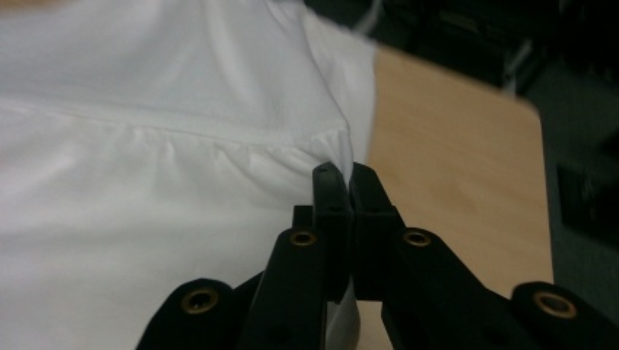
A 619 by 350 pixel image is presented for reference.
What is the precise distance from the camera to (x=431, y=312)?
0.055m

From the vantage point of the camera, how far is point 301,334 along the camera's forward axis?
0.159 feet

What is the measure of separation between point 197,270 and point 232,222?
3.9cm

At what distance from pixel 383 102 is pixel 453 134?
79mm

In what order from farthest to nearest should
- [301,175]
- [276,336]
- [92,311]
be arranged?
[301,175], [92,311], [276,336]

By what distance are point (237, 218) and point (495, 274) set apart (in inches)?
7.59

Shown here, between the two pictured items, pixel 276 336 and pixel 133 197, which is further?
pixel 133 197

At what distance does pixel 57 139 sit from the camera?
238 millimetres

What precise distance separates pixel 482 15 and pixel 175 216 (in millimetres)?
1138

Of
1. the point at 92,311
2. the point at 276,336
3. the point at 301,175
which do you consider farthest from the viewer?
the point at 301,175

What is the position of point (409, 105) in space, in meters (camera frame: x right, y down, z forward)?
(0.109, -0.075, 0.345)

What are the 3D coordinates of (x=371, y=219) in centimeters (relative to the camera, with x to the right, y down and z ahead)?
(1.5, 1.1, 7.7)

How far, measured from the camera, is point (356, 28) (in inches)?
67.05

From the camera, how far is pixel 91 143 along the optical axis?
0.241 meters

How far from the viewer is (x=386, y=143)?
11.82 inches

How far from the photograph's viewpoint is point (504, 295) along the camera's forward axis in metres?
0.223

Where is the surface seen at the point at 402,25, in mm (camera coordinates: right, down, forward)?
(547, -876, 1854)

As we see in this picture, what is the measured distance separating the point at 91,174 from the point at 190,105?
0.092 meters

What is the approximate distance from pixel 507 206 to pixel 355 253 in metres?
0.252

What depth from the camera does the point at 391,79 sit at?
37.0 centimetres

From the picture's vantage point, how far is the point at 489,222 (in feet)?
0.856

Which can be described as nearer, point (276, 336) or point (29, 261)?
point (276, 336)

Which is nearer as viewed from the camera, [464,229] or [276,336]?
[276,336]
